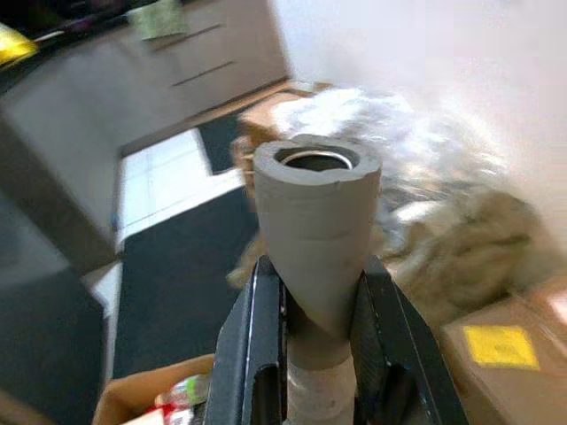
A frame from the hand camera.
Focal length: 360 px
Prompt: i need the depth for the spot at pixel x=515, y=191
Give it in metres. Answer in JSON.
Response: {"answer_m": 0.712}

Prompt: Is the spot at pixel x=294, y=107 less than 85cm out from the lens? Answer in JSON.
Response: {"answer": false}

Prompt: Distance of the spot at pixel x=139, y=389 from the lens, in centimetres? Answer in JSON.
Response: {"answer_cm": 89.3}

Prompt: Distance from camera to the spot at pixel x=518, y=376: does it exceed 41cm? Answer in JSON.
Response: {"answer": true}

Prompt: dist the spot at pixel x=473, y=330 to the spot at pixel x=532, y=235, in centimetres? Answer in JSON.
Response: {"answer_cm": 26.5}

